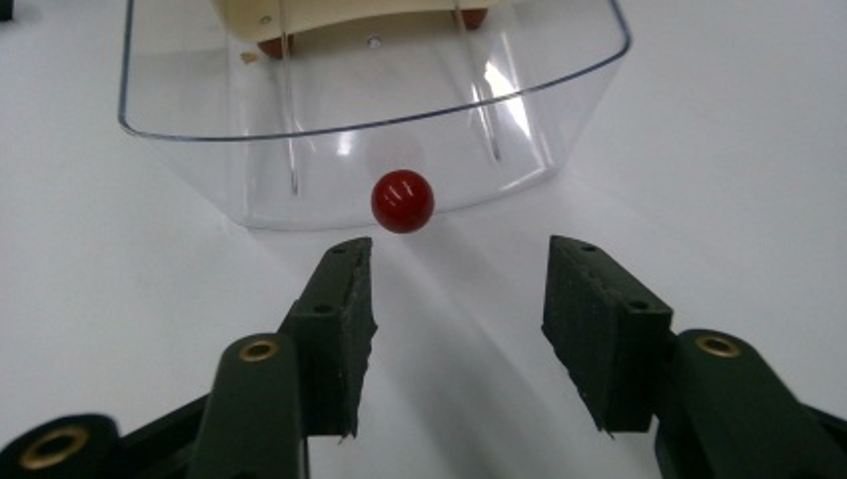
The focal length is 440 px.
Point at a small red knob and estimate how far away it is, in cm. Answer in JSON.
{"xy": [404, 200], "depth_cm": 11.2}
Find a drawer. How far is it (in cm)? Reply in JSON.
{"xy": [370, 90], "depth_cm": 19.1}
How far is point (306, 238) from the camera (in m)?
0.151
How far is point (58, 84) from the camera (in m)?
0.208
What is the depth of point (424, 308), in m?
0.134
